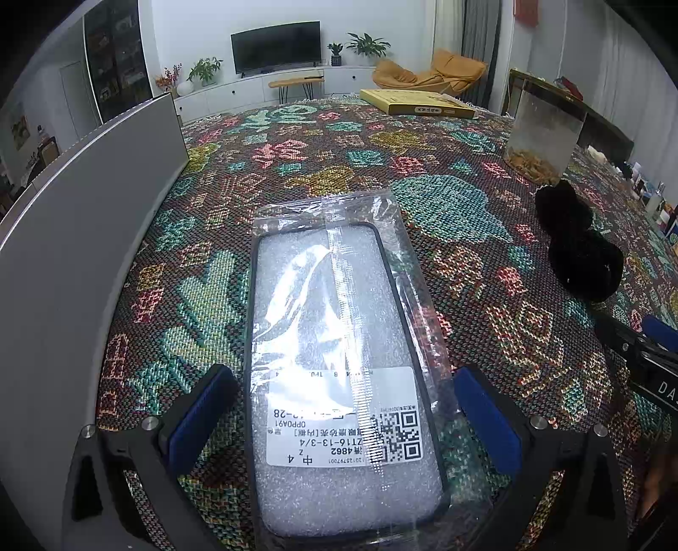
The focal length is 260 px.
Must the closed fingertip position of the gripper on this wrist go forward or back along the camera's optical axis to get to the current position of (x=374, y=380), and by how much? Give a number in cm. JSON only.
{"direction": "back", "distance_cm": 2.6}

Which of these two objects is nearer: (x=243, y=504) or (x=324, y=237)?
(x=243, y=504)

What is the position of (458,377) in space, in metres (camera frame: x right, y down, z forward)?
(0.049, 0.037, 0.099)

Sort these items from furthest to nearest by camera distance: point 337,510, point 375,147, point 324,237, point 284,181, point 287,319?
point 375,147
point 284,181
point 324,237
point 287,319
point 337,510

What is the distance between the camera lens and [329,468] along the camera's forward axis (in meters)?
0.082

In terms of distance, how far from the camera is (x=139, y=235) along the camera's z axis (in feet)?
0.543

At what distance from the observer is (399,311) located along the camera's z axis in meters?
0.124

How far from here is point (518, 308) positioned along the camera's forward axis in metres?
0.130

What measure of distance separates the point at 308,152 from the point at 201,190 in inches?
4.54

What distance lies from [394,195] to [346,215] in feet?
0.165

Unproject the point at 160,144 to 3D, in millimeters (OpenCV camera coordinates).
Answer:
(-184, -148, 185)

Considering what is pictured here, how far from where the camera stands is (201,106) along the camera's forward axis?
187.1 cm

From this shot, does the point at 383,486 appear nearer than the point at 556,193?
Yes

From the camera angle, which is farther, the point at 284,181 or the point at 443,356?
the point at 284,181

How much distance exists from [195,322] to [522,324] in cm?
18.4

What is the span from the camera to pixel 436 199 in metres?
0.189

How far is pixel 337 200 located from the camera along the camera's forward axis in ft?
0.593

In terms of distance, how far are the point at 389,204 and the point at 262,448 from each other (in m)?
0.170

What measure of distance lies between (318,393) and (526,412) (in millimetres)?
102

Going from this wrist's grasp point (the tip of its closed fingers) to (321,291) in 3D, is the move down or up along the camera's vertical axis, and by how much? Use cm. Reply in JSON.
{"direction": "up", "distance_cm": 3.5}

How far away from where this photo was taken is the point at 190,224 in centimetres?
17.7

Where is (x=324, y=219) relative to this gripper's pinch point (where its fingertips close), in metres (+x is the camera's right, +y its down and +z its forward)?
(-0.012, -0.081, 0.033)

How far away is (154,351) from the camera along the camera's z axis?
11.5 cm

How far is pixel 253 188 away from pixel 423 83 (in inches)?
72.24

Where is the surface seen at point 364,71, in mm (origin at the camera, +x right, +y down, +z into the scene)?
(214, -2145, 1875)

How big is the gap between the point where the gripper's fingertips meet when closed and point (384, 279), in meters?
0.047

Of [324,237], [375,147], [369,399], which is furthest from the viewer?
[375,147]
